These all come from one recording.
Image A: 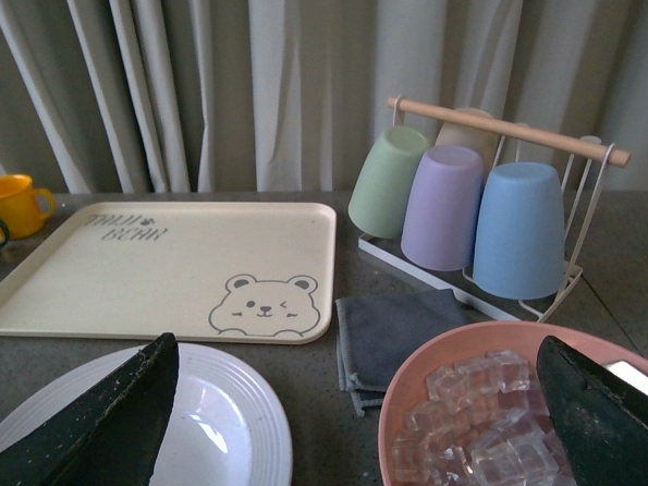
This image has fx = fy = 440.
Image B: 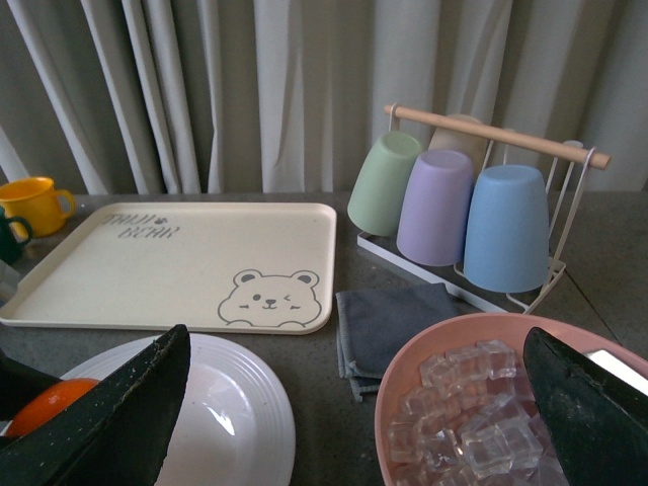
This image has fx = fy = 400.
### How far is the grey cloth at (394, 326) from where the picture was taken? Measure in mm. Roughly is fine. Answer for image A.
That's 412mm.

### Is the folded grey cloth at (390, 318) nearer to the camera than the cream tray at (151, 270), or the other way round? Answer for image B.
That would be the folded grey cloth.

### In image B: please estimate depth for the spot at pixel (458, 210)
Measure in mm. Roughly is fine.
The depth is 384mm.

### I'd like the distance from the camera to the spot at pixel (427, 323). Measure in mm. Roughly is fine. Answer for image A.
It's roughly 412mm from the lens.

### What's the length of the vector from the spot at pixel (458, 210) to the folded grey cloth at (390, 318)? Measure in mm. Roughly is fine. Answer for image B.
roughly 127mm

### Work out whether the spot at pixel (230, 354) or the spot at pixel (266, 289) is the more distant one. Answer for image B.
The farther one is the spot at pixel (266, 289).

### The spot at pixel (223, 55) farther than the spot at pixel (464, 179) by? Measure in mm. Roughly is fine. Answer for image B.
Looks like 200mm.

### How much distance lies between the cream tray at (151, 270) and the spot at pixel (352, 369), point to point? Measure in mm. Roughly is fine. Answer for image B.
Straight line: 303mm.

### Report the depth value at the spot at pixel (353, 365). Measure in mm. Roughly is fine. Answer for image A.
Approximately 373mm.

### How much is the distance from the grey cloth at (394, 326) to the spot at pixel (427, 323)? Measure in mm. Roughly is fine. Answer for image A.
Estimated: 32mm.

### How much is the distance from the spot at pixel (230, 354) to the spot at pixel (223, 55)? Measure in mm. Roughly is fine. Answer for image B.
They're about 426mm apart.

